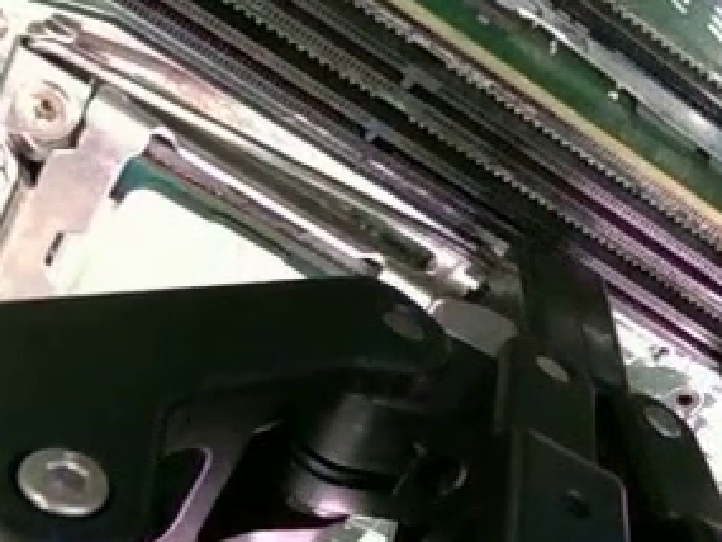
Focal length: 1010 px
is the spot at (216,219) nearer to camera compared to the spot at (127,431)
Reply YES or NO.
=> NO
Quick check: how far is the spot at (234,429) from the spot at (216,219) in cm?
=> ~6.5 centimeters
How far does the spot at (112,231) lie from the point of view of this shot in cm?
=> ~16.3 centimeters
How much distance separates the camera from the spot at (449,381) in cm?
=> ~11.6 centimeters
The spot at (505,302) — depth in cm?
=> ~14.1 centimeters
